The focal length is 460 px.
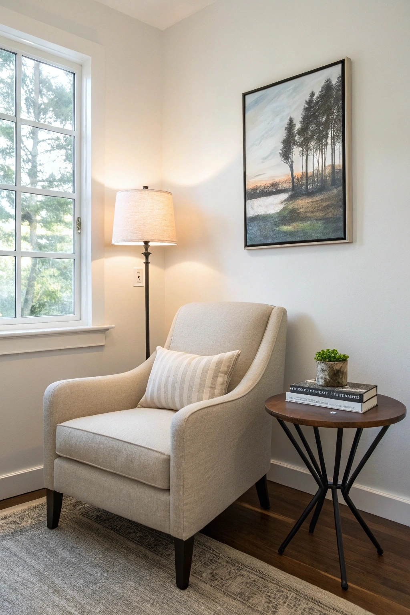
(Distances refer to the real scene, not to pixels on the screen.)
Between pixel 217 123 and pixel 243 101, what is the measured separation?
0.72ft

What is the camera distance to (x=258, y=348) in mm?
2059

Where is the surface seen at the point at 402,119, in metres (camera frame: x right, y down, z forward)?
(0.80, -0.76, 1.88)

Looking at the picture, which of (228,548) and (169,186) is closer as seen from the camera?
(228,548)

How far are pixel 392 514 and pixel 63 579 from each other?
1.32 metres

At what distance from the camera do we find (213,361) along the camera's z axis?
1.92 m

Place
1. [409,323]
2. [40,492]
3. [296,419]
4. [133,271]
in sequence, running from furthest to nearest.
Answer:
[133,271], [40,492], [409,323], [296,419]

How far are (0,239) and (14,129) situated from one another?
56 cm

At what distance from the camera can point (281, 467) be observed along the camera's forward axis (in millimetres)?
2340

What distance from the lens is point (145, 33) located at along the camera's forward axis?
9.16 feet

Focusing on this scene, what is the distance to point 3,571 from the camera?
5.26 ft

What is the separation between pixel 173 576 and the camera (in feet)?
5.16

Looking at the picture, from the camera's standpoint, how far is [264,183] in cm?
235

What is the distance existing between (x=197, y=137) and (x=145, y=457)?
1894 mm

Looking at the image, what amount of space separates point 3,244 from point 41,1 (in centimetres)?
122

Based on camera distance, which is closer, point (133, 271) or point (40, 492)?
point (40, 492)

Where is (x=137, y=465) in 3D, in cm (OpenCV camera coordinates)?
(-23, 54, 157)

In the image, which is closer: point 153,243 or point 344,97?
point 344,97

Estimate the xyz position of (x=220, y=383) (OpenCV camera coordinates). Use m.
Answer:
(0.06, 0.31, 1.88)

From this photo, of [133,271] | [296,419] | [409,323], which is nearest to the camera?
[296,419]

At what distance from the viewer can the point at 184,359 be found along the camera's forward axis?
2021mm

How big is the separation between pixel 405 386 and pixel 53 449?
1461 millimetres

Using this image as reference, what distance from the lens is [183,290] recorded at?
2.80 meters
